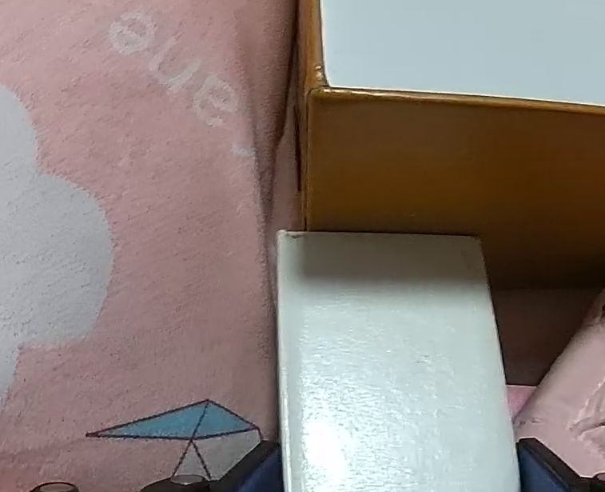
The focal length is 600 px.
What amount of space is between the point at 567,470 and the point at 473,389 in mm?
33

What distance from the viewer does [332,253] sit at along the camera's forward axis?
0.154m

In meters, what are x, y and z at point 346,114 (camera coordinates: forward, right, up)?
(0.117, 0.008, 0.026)

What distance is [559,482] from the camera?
100 mm

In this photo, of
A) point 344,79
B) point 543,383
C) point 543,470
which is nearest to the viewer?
point 543,470

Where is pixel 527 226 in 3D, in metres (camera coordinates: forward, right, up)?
(0.164, 0.065, 0.006)

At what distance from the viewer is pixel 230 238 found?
0.170 m

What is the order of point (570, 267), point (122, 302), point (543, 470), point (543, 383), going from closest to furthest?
point (543, 470) → point (122, 302) → point (543, 383) → point (570, 267)

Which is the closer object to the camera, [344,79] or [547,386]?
[547,386]

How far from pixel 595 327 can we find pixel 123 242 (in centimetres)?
13.6

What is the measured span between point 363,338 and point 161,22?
0.370ft

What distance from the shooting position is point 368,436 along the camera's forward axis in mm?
127

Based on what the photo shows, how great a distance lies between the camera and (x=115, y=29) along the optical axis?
162 mm

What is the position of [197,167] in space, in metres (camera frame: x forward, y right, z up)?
(0.165, -0.030, 0.022)

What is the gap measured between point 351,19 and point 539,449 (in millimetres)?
208

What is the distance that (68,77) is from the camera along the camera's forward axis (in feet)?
0.488

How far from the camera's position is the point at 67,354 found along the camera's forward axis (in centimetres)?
12.6

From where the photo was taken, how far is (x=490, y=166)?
5.30 inches

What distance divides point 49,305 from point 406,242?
9.1 cm

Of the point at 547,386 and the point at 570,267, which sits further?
the point at 570,267

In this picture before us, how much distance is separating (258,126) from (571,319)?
133 mm

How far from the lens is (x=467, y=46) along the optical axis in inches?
10.17
